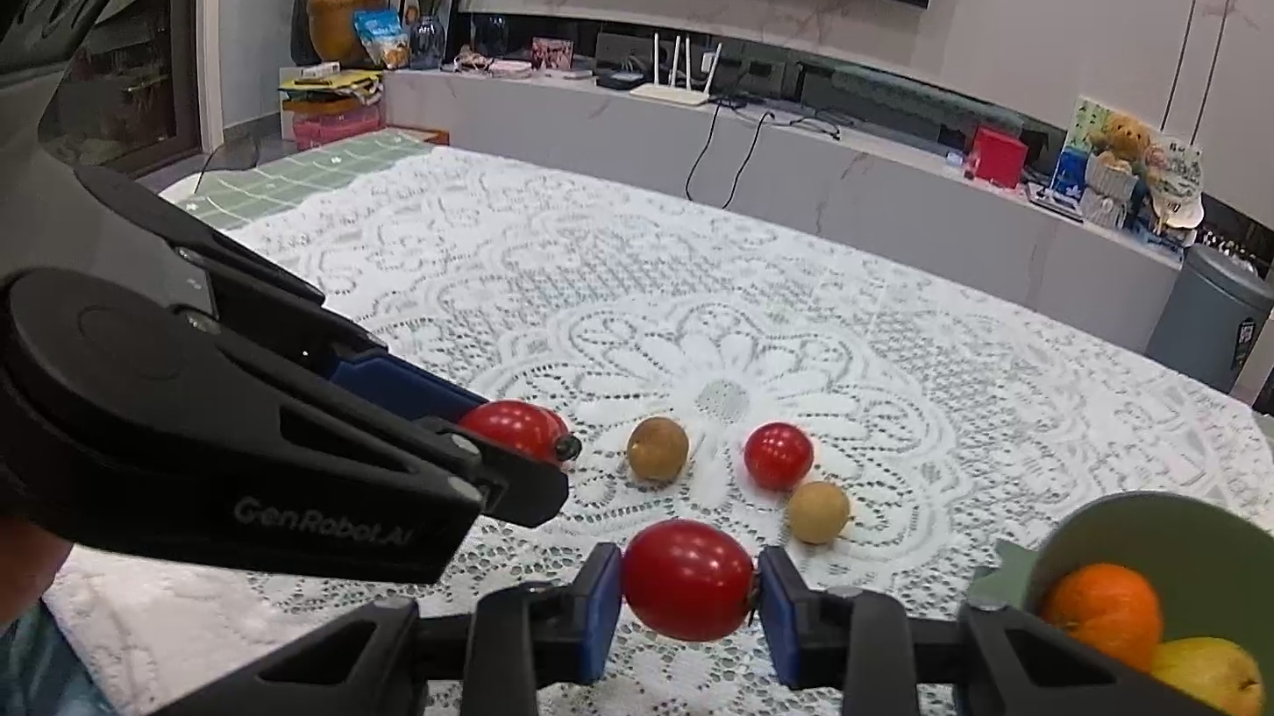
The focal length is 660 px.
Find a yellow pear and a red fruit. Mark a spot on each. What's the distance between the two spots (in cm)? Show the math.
Yellow pear: pixel (1215, 671), depth ≈ 14.6 cm
Red fruit: pixel (689, 580), depth ≈ 13.3 cm
Gap in the image plane ≈ 17.4 cm
Depth gap = 14.6 - 13.3 = 1.3 cm
Total distance = sqrt(gap in the image plane^2 + depth gap^2) = sqrt(17.4^2 + 1.3^2) = 17.4 cm
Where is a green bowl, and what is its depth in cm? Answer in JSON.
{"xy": [1225, 580], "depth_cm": 18.7}
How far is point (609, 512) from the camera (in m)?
0.269
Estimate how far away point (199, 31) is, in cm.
169.9
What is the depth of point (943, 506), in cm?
29.8
